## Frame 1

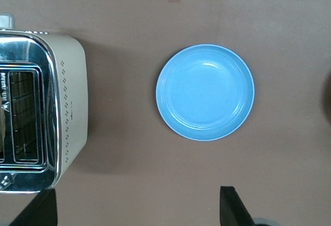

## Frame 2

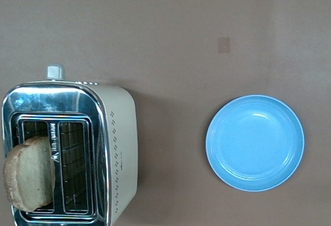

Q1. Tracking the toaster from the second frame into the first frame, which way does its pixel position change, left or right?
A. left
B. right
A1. A

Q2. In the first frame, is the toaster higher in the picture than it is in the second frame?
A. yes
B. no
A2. A

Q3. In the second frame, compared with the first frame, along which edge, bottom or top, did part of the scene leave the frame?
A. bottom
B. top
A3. A

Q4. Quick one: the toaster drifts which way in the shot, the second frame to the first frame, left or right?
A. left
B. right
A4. A

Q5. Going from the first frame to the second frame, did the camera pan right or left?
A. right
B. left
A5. B

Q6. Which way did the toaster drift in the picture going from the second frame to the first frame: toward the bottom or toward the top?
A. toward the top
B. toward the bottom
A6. A

